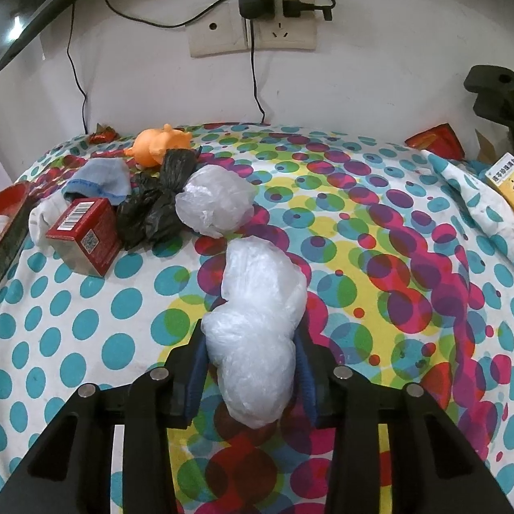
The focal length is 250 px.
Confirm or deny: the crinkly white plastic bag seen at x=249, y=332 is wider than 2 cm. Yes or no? yes
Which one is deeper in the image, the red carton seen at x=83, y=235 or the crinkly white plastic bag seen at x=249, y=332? red carton
